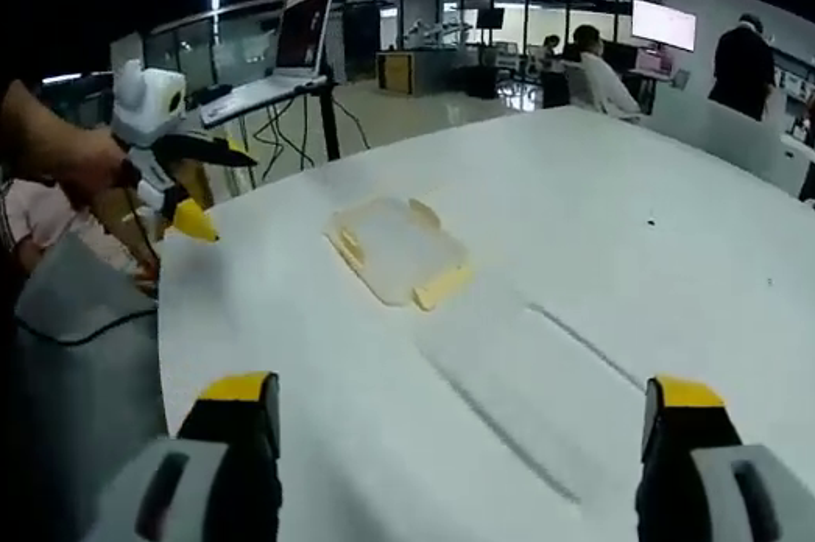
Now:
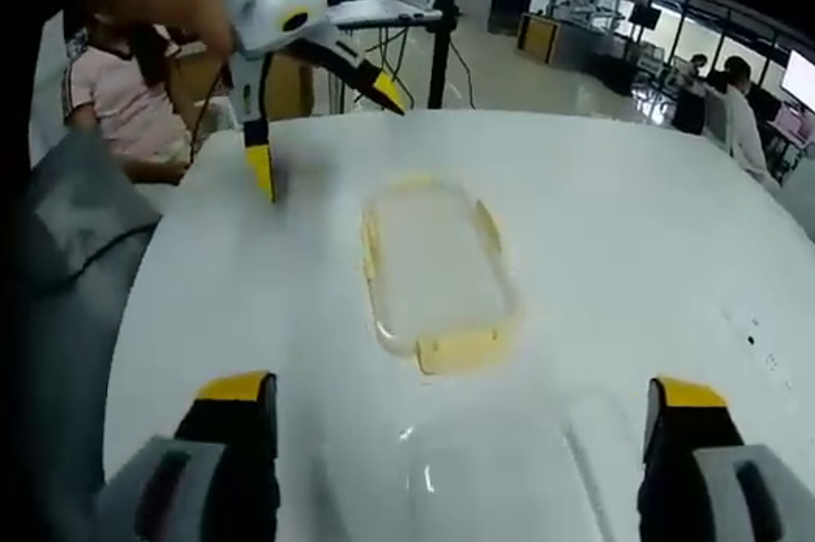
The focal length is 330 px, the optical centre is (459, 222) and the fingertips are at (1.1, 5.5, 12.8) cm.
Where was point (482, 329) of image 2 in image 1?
[449, 267]
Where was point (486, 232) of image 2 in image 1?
[424, 216]
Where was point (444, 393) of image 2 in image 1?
[440, 314]
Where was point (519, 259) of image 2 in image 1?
[455, 226]
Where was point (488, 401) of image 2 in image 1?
[475, 307]
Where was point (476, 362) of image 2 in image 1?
[454, 289]
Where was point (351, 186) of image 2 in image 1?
[307, 225]
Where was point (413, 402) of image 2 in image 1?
[426, 327]
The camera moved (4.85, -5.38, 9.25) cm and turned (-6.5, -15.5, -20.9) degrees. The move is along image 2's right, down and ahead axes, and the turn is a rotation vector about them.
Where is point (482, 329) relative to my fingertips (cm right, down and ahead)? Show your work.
Same point in image 1: (449, 267)
Lens distortion: small
Corrected for the turn = (449, 267) rotated by (6.5, 15.5, 20.9) degrees = (529, 240)
Shift in y = 240 - 329 = -89 px
Pixels from centre = 240 - 222 = 18 px
Depth = (focal length * move down - pixels from centre * move ahead) / shift = (330 * (-5.38) - 18 * 9.25) / (-89) = (-1775.4 - 166.5) / (-89) = -1941.9 / (-89) = 21.8 cm
Right of the camera ~ 1.5 cm
Down from the camera ~ 7.4 cm
Offset = (right, down, depth) - fingertips = (1.5, 7.4, 21.8) - (1.1, 5.5, 12.8) = (0.4, 1.9, 9.0) cm
Between the fingers? no
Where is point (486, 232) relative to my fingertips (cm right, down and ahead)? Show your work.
Same point in image 1: (424, 216)
Lens distortion: small
Corrected for the turn = (424, 216) rotated by (6.5, 15.5, 20.9) degrees = (524, 183)
Shift in y = 183 - 232 = -49 px
Pixels from centre = 183 - 222 = -39 px
Depth = (focal length * move down - pixels from centre * move ahead) / shift = (330 * (-5.38) - (-39) * 9.25) / (-49) = (-1775.4 - (-360.75)) / (-49) = -1414.65 / (-49) = 28.9 cm
Right of the camera = (x - centre x) * depth / focal length = (486 - 459) * 28.9 / 330 = 2.4 cm
Down from the camera = (y - centre y) * depth / focal length = (232 - 222) * 28.9 / 330 = 0.9 cm
Offset = (right, down, depth) - fingertips = (2.4, 0.9, 28.9) - (1.1, 5.5, 12.8) = (1.3, -4.6, 16.1) cm
Between the fingers? no
